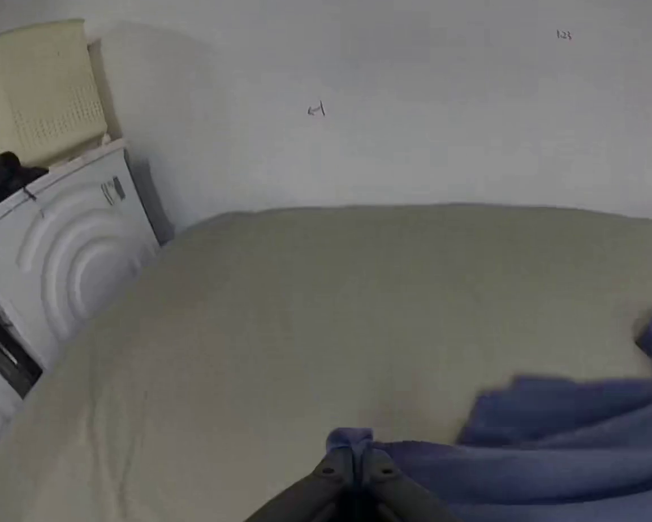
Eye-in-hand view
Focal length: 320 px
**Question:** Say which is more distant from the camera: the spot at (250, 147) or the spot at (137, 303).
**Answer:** the spot at (250, 147)

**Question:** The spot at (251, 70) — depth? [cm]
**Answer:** 79.6 centimetres

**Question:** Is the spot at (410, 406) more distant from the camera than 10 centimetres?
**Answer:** yes

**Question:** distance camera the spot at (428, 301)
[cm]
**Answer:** 44.5 centimetres

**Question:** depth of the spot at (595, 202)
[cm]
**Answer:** 69.9 centimetres

